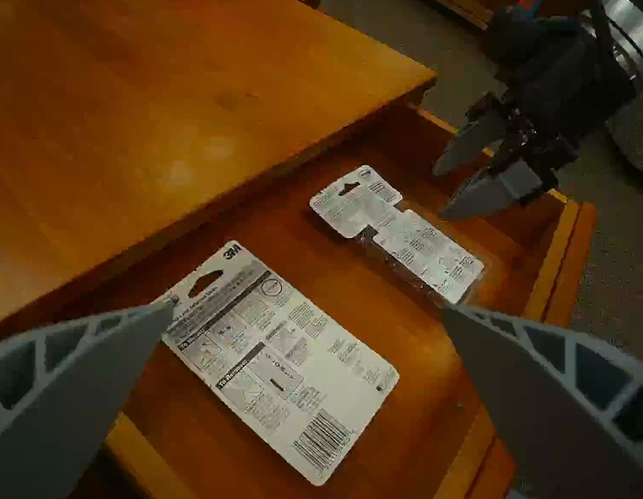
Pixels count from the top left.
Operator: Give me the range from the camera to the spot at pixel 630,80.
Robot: Roughly 25.3cm.
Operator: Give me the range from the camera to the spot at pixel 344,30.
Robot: Roughly 52.2cm.
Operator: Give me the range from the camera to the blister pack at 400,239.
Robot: Roughly 39.4cm.
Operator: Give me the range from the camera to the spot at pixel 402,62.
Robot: Roughly 49.6cm.
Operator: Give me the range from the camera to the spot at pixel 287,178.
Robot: Roughly 45.5cm.
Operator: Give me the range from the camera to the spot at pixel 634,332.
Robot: Roughly 118.9cm.
